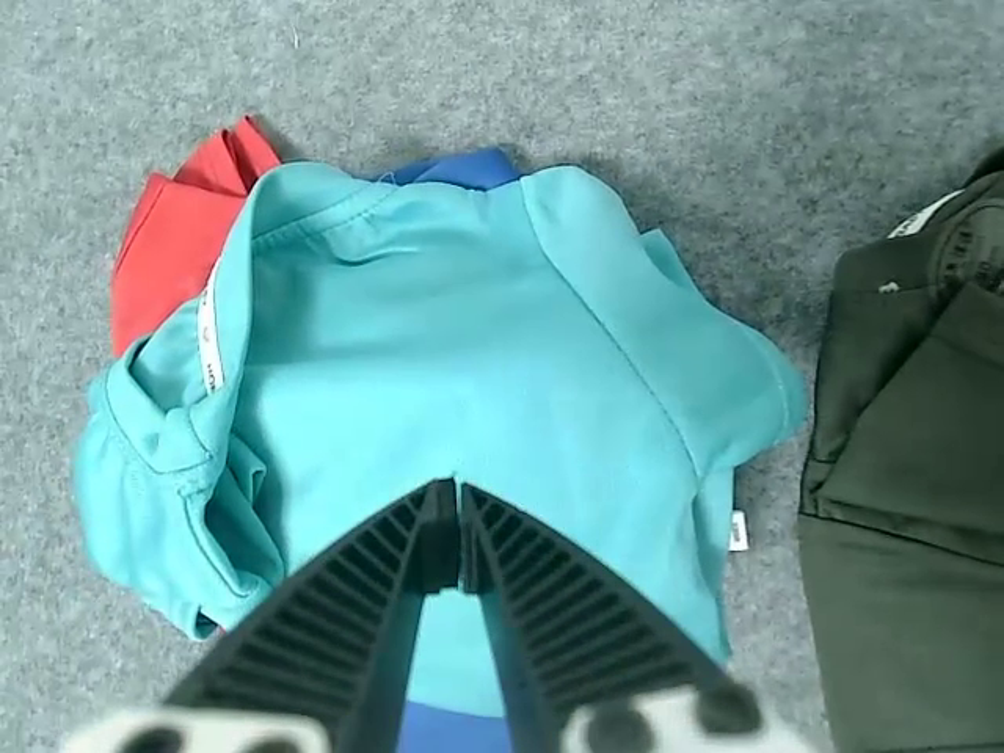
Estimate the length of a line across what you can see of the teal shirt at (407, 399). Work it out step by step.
Physical size ≈ 22.5 cm
Opposite edges: (92, 385), (803, 418)
Size in pixels = √((803 - 92)² + (418 - 385)²) = 712 px
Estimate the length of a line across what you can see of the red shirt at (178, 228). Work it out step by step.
Physical size ≈ 11.5 cm
Opposite edges: (111, 340), (247, 116)
Size in pixels = √((247 - 111)² + (340 - 116)²) = 262 px
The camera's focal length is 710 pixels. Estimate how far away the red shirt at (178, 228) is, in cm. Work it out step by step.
Depth = focal length × physical size / size in pixels = 710 × 11.5 / 262 = 31.2 cm
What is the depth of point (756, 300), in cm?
26.6
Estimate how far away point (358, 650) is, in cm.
8.8
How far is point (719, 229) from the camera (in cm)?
26.9
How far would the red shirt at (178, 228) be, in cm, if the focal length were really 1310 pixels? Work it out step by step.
Depth = focal length × physical size / size in pixels = 1310 × 11.5 / 262 = 57.5 cm
